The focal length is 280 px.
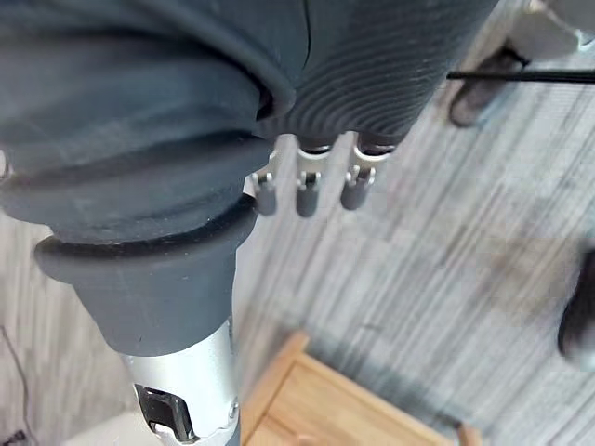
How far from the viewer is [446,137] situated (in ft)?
1.842

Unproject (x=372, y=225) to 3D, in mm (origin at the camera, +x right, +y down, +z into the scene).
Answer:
(188, -21, 646)

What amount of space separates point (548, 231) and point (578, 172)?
0.392 feet

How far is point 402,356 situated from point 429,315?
128 mm

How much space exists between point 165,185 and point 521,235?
0.709 m

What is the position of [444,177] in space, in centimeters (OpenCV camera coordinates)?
(31.8, -11.7, 57.9)

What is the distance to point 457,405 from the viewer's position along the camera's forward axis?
2.218 ft

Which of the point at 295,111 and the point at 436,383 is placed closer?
the point at 295,111

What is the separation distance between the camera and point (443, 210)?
0.595 metres

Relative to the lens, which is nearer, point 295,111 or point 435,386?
point 295,111

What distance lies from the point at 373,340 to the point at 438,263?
24.9 cm

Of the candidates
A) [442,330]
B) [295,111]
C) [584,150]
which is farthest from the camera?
[442,330]

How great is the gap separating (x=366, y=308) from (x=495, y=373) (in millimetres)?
317

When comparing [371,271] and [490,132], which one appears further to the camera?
[371,271]

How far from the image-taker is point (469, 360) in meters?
0.650

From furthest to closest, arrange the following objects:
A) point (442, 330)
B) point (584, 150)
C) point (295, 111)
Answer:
point (442, 330)
point (584, 150)
point (295, 111)

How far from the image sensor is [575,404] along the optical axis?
606 millimetres

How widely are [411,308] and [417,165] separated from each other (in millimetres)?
326

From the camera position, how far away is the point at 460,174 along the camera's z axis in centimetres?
56.9

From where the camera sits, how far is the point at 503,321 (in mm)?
612

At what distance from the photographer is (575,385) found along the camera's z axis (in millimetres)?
598

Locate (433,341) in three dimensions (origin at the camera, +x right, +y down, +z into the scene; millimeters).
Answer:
(338, 253, 663)

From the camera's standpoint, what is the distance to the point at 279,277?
0.753 meters
